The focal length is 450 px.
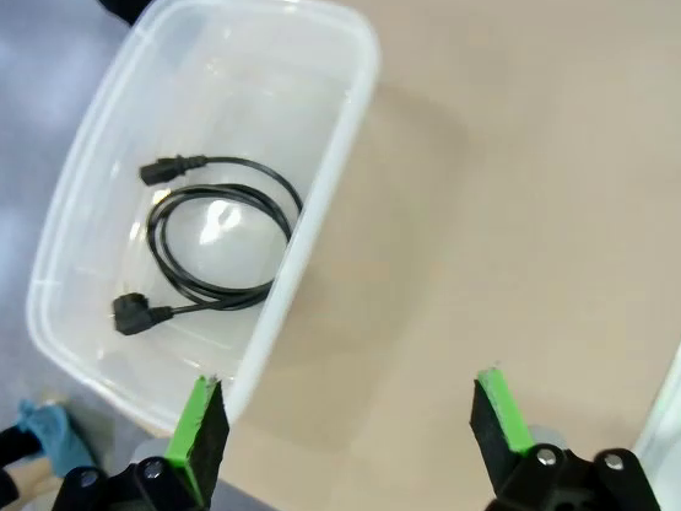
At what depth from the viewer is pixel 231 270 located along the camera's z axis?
39.2cm

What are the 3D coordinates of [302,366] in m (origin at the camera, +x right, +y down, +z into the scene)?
(-0.034, 0.099, 0.390)

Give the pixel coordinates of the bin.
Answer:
[363, 68]

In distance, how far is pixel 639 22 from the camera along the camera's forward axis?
37.6 centimetres

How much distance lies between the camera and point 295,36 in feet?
1.087

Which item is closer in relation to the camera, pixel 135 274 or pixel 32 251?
pixel 135 274

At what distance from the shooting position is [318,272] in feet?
1.297

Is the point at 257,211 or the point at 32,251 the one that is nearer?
the point at 257,211

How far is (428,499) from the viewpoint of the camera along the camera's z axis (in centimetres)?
36.5

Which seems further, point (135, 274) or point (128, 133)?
point (135, 274)

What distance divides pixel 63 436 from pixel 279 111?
1.448 m

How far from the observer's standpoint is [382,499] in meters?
0.370

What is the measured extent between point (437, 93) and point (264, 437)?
36.1 cm

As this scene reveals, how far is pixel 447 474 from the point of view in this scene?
1.199 ft

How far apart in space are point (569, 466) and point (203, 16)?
0.396 m

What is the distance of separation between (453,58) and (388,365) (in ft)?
0.975

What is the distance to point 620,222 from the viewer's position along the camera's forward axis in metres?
0.365

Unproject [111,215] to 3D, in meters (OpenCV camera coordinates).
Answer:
(-0.209, -0.037, 0.370)
